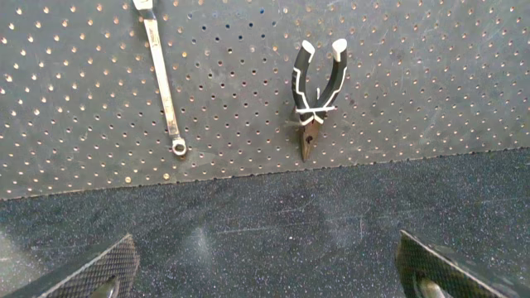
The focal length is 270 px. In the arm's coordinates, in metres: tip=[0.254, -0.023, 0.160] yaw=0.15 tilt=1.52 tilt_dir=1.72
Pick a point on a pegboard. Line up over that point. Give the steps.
Pegboard: at (431, 102)
Spot straight below the gripper: below the picture
Offset right in the picture ≈ 0.213 m
Offset up in the picture ≈ 0.291 m
Picture right, in the arm's axes = (cos(yaw), sin(yaw)) = (cos(0.15), sin(0.15)) = (0.989, 0.149)
Picture up, in the arm's axes = (-sin(yaw), cos(yaw)) = (-0.149, 0.989)
Move = offset right × picture right + offset up × picture up = 0.213 × (0.989, 0.149) + 0.291 × (-0.149, 0.989) = (0.167, 0.320) m
Goal = tip + move = (0.254, -0.023) + (0.167, 0.320) = (0.421, 0.297) m
Distance to move = √(0.167² + 0.320²) = 0.361 m
Lined up before the move (within 0.02 m)? 0.361 ≥ 0.02, so no
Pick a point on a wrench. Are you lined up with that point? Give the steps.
Wrench: at (179, 149)
Spot straight below the gripper: below the picture
Offset right in the picture ≈ -0.124 m
Offset up in the picture ≈ 0.236 m
Picture right, in the arm's axes = (cos(yaw), sin(yaw)) = (cos(0.15), sin(0.15)) = (0.989, 0.149)
Picture up, in the arm's axes = (-sin(yaw), cos(yaw)) = (-0.149, 0.989)
Move = offset right × picture right + offset up × picture up = -0.124 × (0.989, 0.149) + 0.236 × (-0.149, 0.989) = (-0.158, 0.215) m
Goal = tip + move = (0.254, -0.023) + (-0.158, 0.215) = (0.096, 0.192) m
Distance to move = √((-0.158)² + 0.215²) = 0.267 m
Lined up (within 0.02 m)? 0.267 ≥ 0.02, so no
